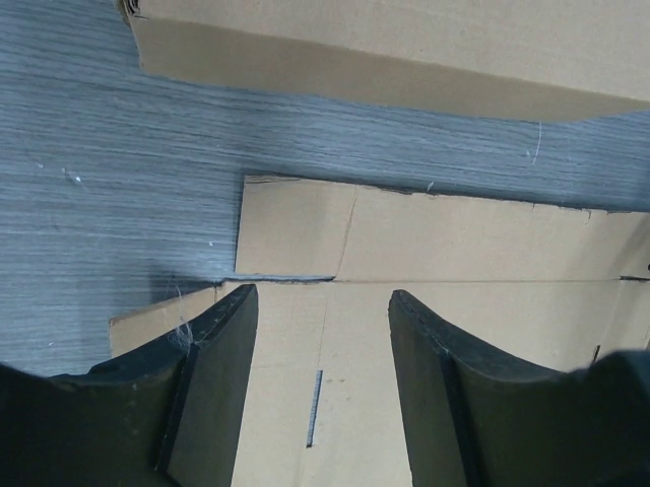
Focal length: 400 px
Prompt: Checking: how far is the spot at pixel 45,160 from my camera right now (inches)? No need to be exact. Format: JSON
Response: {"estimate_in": 7}

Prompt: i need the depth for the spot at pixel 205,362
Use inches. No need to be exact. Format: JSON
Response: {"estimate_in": 3}

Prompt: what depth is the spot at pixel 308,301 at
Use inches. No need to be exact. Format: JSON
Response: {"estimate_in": 9}

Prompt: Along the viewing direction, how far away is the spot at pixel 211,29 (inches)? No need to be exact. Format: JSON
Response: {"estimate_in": 5}

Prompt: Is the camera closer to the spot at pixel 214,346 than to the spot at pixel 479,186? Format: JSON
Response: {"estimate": true}

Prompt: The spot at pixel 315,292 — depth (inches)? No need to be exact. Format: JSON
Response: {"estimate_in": 9}

